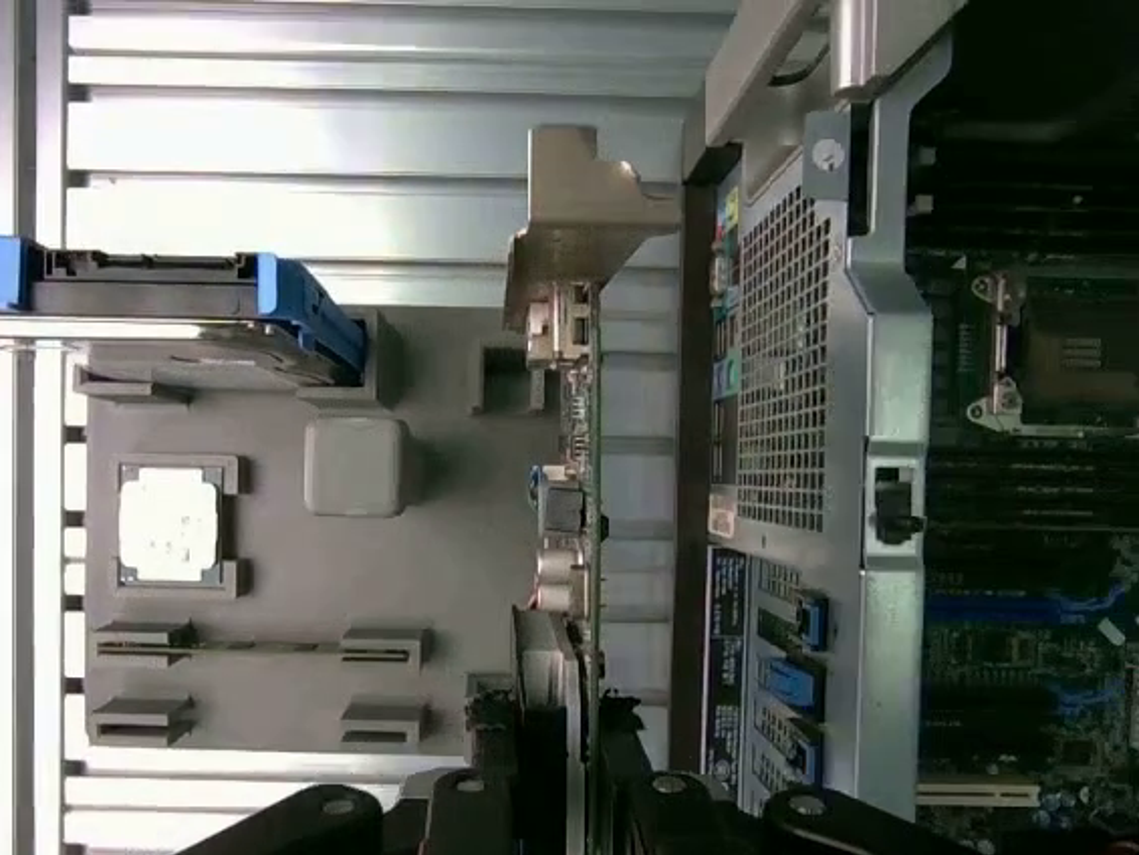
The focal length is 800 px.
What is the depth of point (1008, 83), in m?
0.31
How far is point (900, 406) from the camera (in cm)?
20.3
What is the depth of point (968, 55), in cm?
28.4
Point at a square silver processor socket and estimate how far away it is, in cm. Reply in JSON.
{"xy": [174, 499], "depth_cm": 35.1}
